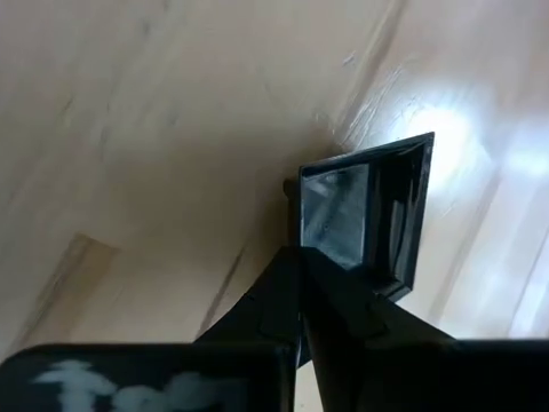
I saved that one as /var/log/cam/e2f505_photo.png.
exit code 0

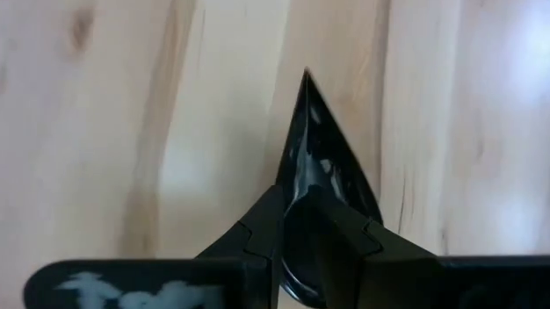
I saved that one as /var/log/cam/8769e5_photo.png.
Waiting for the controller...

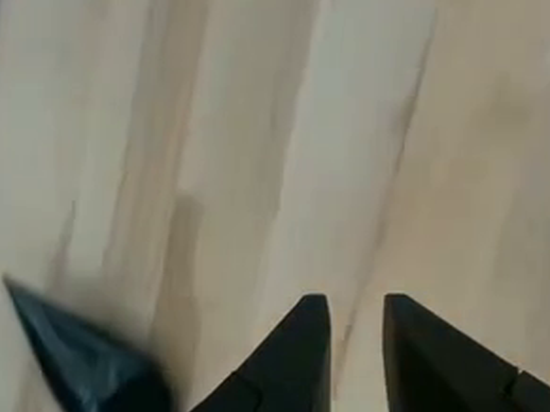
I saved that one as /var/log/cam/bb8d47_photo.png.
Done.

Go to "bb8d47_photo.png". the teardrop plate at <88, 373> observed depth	10 in
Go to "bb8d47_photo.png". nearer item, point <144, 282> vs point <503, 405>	point <503, 405>
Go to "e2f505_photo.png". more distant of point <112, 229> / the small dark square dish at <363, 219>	the small dark square dish at <363, 219>
